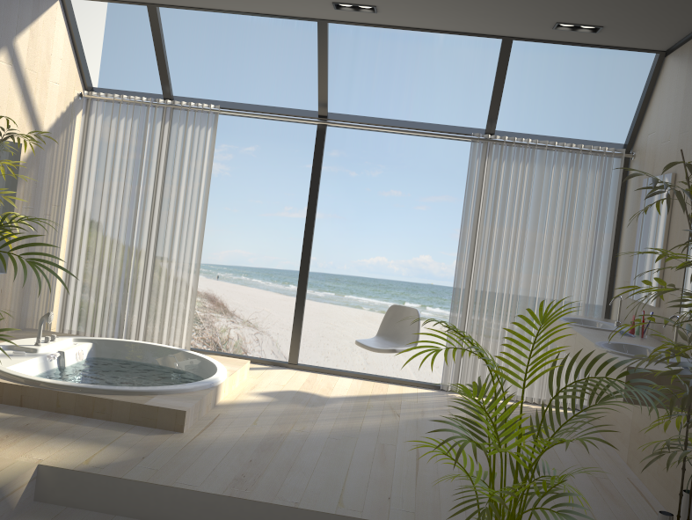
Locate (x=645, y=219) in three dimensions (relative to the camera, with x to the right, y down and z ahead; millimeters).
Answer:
(2102, -286, 5503)

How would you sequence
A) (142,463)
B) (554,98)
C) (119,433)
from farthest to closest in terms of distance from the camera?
(554,98) > (119,433) > (142,463)

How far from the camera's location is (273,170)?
16.5 m

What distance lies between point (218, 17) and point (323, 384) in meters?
11.8

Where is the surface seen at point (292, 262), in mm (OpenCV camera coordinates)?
(-1154, 52, 16710)

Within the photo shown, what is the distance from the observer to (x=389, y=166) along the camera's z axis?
54.5 feet

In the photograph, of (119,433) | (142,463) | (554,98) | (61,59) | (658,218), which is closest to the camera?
(142,463)

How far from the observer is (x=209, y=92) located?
1601 centimetres

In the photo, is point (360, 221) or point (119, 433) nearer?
point (119, 433)

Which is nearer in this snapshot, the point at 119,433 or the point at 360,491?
the point at 360,491

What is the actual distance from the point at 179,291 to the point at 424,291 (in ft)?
34.8

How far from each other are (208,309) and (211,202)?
2.25 metres

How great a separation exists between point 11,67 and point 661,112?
460 centimetres

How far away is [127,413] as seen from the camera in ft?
14.5

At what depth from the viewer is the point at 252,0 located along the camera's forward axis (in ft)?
17.8

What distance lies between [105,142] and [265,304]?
10366 mm

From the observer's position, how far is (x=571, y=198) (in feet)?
20.3

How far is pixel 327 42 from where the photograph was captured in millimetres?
5896

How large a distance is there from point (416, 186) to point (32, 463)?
13.5 m

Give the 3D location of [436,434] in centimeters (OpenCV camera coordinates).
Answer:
(58, 111, 507)

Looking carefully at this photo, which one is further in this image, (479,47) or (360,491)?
(479,47)

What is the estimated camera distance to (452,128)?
6346mm

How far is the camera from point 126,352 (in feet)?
19.6
